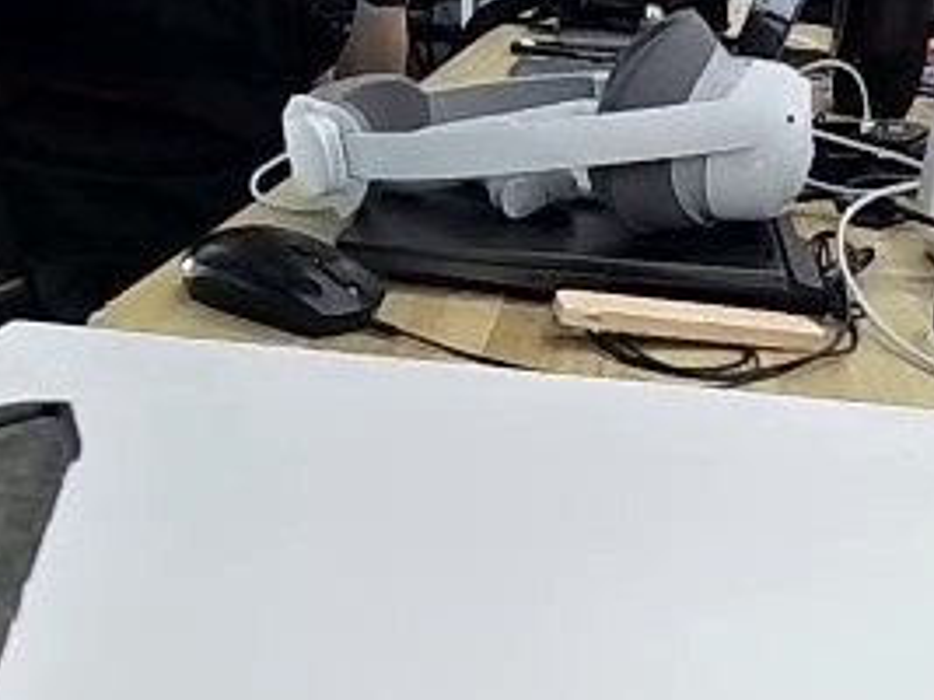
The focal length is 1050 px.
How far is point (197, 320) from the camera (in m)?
0.51
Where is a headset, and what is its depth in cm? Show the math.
Pixel: (694, 138)
Edges: (285, 122), (809, 122)
Size in pixels = 809 - 285 = 524 px
Physical size ≈ 28.1 cm
Distance from the camera = focal length * physical size / size in pixels = 1050 * 28.1 / 524 = 56.3 cm
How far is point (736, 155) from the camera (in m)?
0.55
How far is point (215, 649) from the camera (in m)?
0.30
